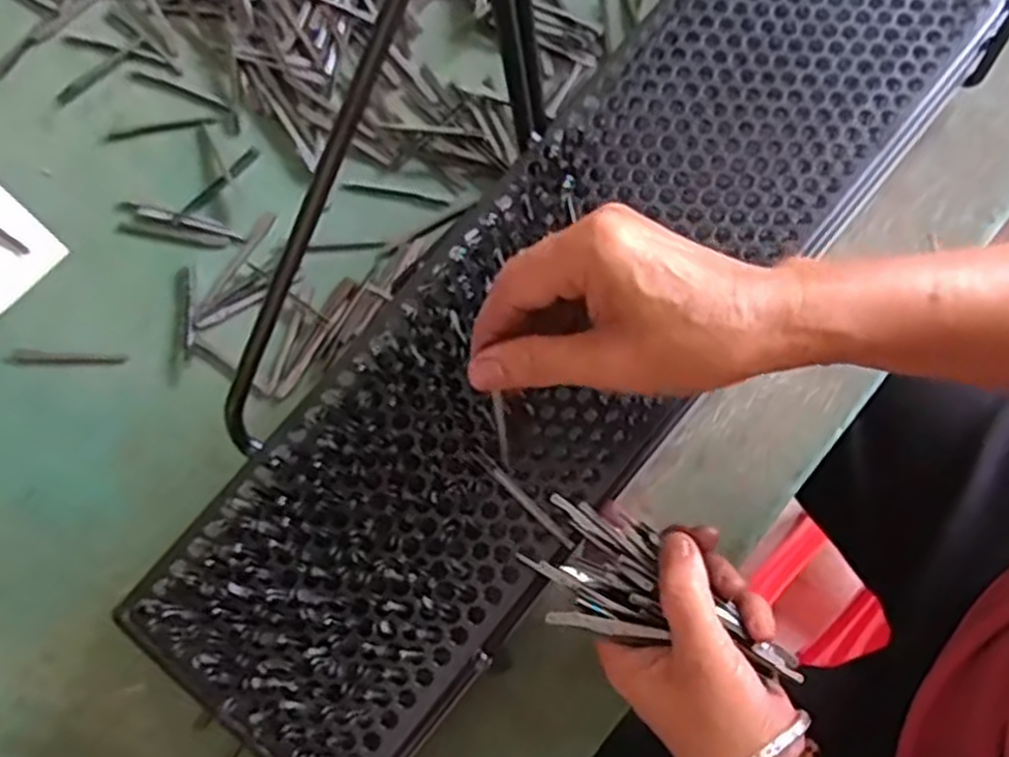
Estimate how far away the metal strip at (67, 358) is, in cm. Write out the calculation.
Edges: (5, 358), (129, 358)
True size ≈ 7.1 cm
Size in the image = 129 - 5 = 124 px
Focal length ≈ 820 px
Distance from the camera = focal length × true size / size in the image = 820 × 7.1 / 124 = 47.0 cm
